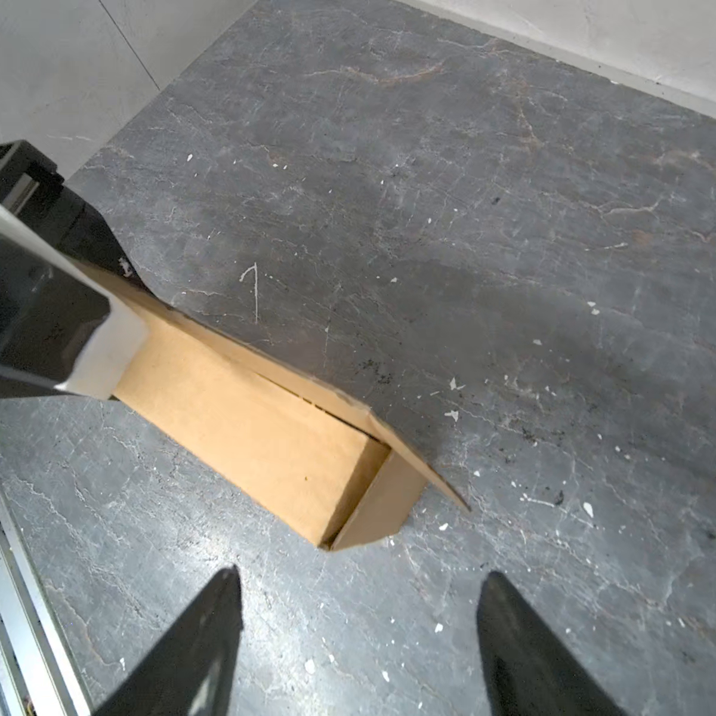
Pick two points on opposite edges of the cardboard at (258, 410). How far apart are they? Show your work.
Actual span ≈ 5.4 cm
Edges: (215, 469), (291, 367)
Apparent span = √((291 - 215)² + (469 - 367)²) = 127 px
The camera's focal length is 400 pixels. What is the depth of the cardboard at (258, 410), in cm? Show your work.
Depth = focal length · actual span / apparent span = 400 · 5.4 / 127 = 17.0 cm
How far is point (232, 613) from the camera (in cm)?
8.8
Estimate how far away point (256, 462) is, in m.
0.170
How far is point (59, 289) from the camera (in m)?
0.116
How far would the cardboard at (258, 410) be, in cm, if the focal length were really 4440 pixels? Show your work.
Depth = focal length · actual span / apparent span = 4440 · 5.4 / 127 = 188.8 cm
